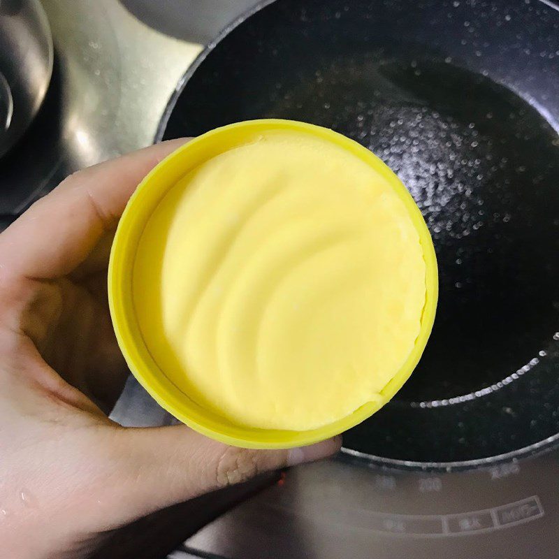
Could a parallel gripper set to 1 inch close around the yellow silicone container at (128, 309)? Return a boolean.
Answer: False
